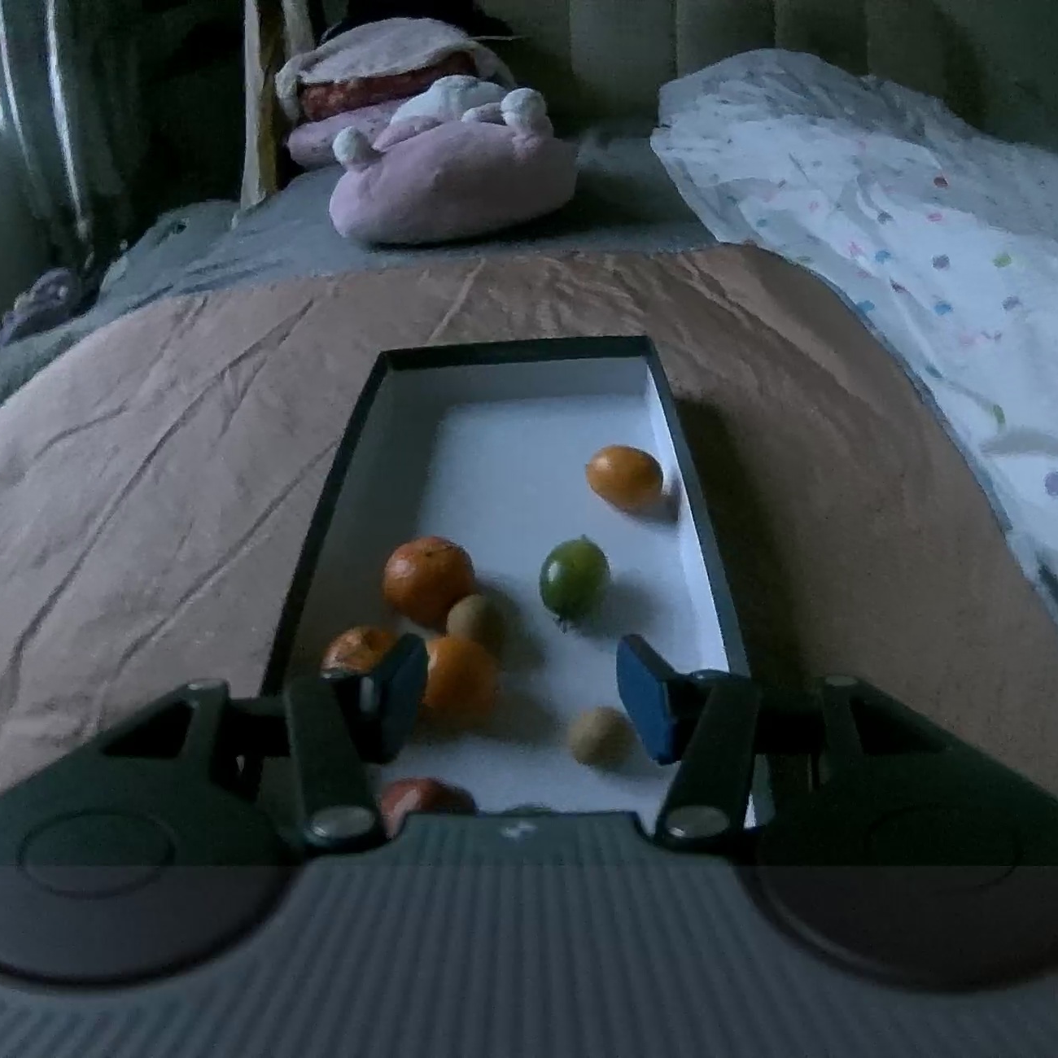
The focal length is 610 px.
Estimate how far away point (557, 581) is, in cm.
25.3
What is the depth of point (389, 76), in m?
1.006
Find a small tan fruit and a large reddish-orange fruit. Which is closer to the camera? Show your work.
Small tan fruit: pixel (600, 732), depth ≈ 20.5 cm
Large reddish-orange fruit: pixel (428, 574), depth ≈ 25.1 cm
Compare the depths: 20.5 < 25.1
Closer to the camera: small tan fruit
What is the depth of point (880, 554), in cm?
27.4
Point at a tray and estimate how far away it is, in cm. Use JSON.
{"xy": [469, 446], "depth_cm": 35.7}
